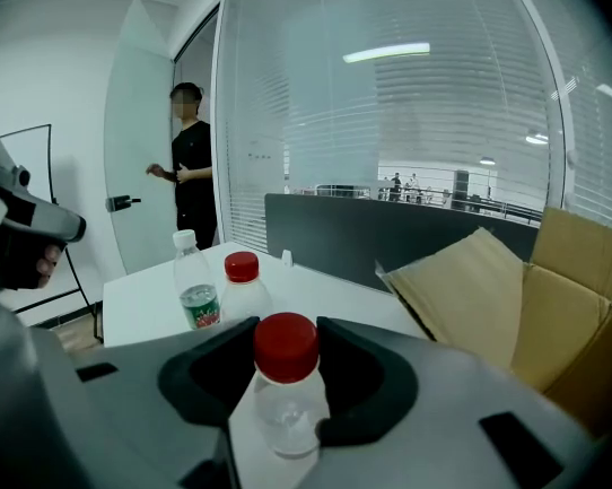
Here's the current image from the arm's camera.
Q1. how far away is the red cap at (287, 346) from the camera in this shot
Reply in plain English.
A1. It's about 0.082 m away.

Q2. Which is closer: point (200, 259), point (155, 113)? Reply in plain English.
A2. I'd say point (200, 259).

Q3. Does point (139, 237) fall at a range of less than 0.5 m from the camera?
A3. no

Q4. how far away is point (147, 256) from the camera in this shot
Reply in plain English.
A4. 1.210 m from the camera.

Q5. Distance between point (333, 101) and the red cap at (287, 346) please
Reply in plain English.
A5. Just about 0.613 m.

